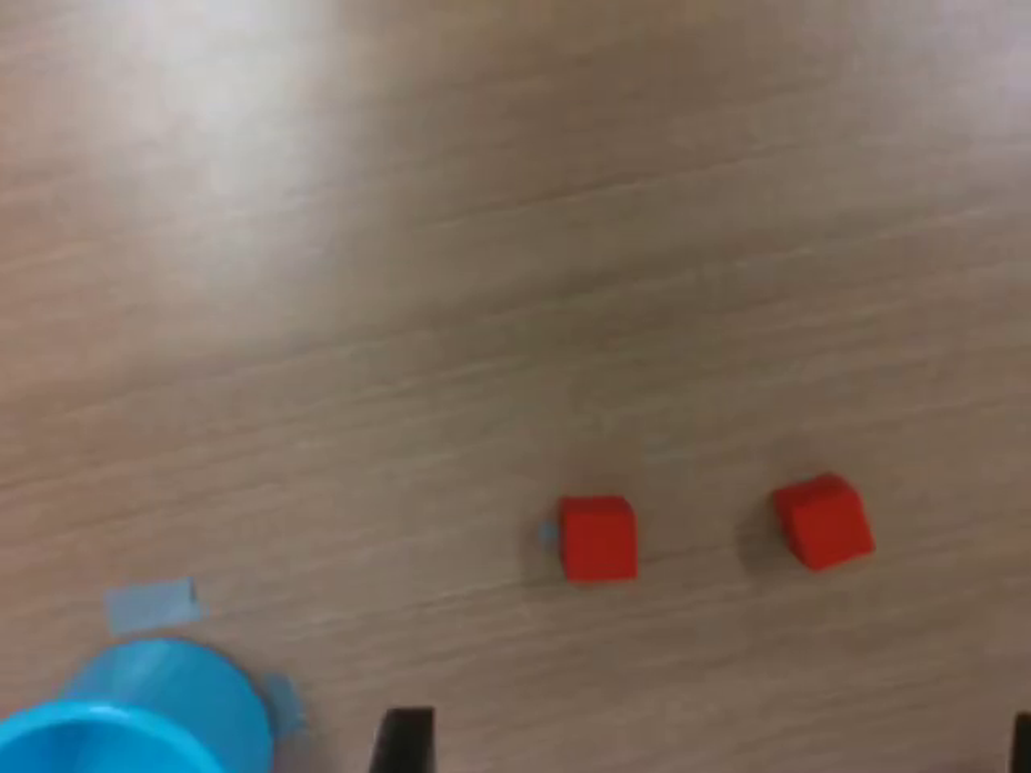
Prompt: Could a parallel gripper set to 2 inches close around the red cube at (600,524)? Answer yes or no.
Response: yes

Prompt: please estimate depth for the red cube at (600,524)
A rough figure will do.
Response: approximately 14 inches

